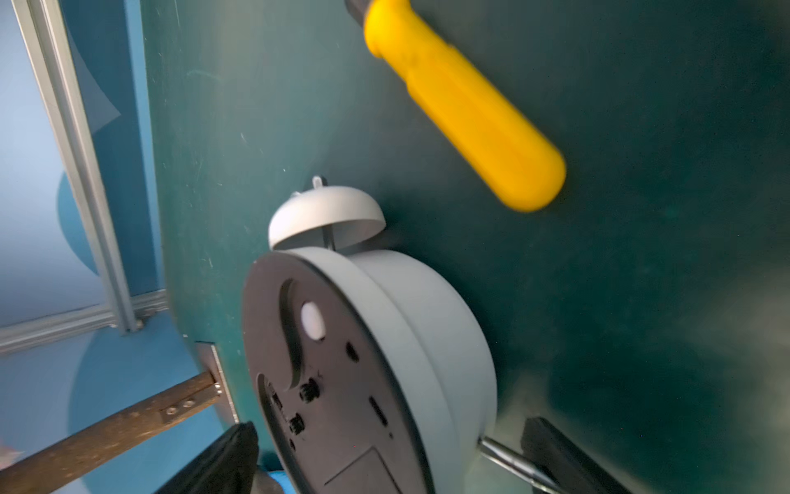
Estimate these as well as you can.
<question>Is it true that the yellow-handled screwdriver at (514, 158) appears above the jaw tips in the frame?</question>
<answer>Yes.</answer>
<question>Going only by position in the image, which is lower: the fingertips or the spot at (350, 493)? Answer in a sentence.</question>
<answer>In the image, the spot at (350, 493) appears lower than the fingertips.</answer>
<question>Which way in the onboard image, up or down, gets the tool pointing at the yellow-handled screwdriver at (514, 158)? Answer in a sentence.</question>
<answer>The gripper, to aim squarely at the yellow-handled screwdriver, must move in the image up.</answer>
